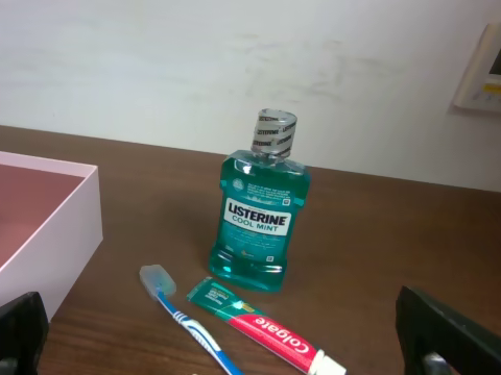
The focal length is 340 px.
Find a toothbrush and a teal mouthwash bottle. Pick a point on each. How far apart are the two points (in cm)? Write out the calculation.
Toothbrush: pixel (154, 277), depth ≈ 32.8 cm
Teal mouthwash bottle: pixel (264, 178), depth ≈ 27.7 cm
Difference in the image plane ≈ 13.6 cm
Depth difference = 32.8 - 27.7 = 5.1 cm
Distance = √(difference in the image plane² + depth difference²) = √(13.6² + 5.1²) = 14.5 cm
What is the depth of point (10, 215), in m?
0.383
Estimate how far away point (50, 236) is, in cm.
26.6
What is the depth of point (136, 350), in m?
0.269
